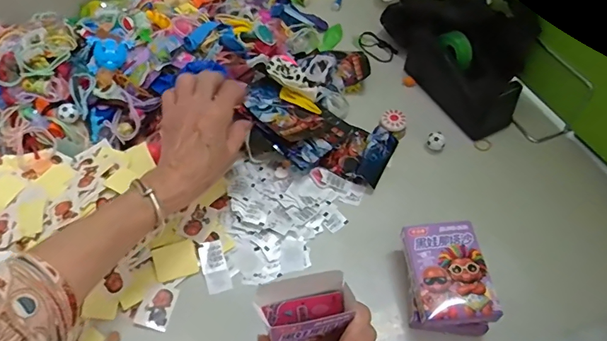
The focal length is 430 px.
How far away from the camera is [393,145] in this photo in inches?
20.22

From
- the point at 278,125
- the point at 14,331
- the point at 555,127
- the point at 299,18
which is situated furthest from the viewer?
the point at 299,18

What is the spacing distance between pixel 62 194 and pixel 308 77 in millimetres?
317

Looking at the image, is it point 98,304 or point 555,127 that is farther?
point 555,127

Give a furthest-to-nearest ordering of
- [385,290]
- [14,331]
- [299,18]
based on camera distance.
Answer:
[299,18] > [385,290] > [14,331]

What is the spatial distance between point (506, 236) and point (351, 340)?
0.250m

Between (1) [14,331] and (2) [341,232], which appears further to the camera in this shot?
(2) [341,232]

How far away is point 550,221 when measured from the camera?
19.10 inches

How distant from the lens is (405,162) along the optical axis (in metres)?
0.511

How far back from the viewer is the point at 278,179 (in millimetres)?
482

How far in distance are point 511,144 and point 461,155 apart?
67 millimetres

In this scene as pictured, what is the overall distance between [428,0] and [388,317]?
1.330ft

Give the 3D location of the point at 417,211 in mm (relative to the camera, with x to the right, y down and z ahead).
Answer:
(128, 46, 480)

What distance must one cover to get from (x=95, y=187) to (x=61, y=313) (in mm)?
176

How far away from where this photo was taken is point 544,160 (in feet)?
1.713

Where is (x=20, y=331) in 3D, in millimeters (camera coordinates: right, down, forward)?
(-183, 104, 278)

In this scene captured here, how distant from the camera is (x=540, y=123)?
53.2 cm

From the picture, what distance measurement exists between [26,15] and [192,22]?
0.839ft

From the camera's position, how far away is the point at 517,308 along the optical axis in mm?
427

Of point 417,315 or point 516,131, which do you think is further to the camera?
point 516,131

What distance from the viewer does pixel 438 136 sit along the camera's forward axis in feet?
1.656

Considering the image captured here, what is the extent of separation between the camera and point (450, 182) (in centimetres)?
50.6

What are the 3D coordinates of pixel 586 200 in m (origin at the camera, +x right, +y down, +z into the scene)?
(0.329, 0.035, 0.500)
